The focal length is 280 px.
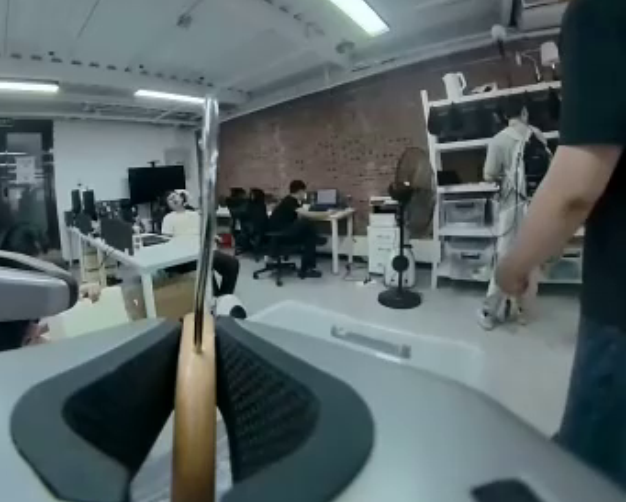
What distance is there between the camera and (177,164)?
486.7 centimetres

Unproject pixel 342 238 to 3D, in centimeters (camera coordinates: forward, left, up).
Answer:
(406.6, -41.3, 17.5)

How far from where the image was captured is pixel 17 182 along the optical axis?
2536 millimetres

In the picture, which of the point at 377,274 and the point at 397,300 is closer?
the point at 397,300

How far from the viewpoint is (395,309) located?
2.784 metres

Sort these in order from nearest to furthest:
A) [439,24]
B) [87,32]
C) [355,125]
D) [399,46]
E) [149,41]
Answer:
[87,32] < [149,41] < [439,24] < [399,46] < [355,125]

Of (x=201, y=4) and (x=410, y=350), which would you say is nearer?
(x=410, y=350)

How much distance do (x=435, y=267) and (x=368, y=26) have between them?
2.488 metres

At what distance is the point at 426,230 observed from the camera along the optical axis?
11.897ft

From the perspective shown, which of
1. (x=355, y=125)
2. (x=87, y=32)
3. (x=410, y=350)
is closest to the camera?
(x=410, y=350)

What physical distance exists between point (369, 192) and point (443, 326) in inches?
79.74

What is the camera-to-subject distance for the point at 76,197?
3.145 metres

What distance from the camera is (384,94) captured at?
11.175 ft

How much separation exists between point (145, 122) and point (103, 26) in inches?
118.67

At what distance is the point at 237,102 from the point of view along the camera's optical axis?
13.791 feet

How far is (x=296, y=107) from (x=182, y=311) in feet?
11.500

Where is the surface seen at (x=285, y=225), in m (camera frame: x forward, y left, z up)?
(3.448, 0.328, 0.311)

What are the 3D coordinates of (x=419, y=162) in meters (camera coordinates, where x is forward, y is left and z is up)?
(3.448, -1.364, 1.021)

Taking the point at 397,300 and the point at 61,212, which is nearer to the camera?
the point at 397,300

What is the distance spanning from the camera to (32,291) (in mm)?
111

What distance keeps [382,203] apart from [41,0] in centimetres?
407.0

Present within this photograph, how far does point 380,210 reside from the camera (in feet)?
11.607

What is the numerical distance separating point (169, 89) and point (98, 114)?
1500 millimetres
